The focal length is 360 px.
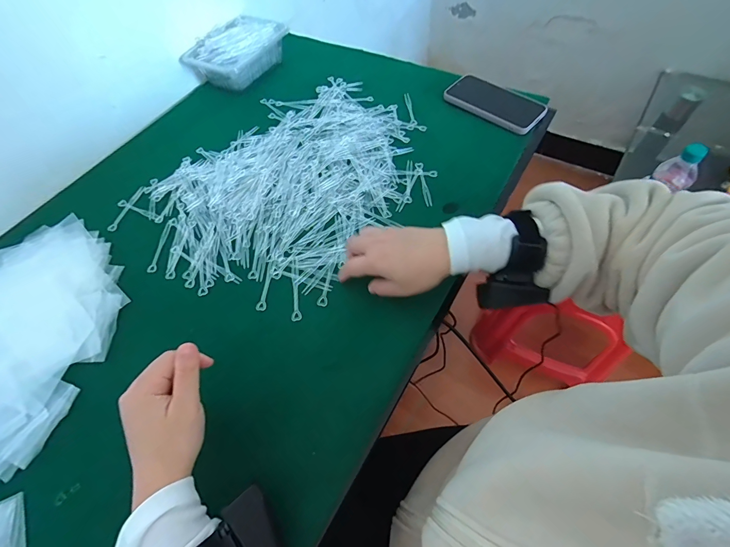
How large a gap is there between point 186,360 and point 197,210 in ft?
0.912

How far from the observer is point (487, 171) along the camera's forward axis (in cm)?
51.9

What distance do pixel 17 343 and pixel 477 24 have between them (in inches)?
62.00

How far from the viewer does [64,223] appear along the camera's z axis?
49.1cm

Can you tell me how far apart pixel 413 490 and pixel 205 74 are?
2.506ft

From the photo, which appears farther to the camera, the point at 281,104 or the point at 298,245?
the point at 281,104

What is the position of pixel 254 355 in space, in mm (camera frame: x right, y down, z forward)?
(-123, 91, 401)

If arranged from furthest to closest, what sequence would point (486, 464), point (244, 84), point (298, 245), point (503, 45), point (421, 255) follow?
point (503, 45) > point (244, 84) > point (298, 245) > point (421, 255) > point (486, 464)

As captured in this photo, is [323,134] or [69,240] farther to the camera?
[323,134]

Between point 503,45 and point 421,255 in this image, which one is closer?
point 421,255

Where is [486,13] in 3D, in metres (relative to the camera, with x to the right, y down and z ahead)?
(0.428, -0.920, 1.266)

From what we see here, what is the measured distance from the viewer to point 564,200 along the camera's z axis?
0.342 meters

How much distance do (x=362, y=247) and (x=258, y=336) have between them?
15.8cm

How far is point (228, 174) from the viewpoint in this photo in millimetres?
539

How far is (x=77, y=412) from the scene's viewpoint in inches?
15.19

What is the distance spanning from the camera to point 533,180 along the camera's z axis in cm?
157.4

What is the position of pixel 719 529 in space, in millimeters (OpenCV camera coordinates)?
(116, 84, 117)

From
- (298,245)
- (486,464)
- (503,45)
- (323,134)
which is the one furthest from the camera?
(503,45)

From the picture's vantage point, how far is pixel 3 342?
41.5 cm

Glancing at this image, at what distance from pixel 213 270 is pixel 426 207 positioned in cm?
29.8

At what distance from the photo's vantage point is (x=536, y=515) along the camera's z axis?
0.230 m

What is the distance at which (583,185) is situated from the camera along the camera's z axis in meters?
1.546

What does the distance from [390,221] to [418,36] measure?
4.073 feet
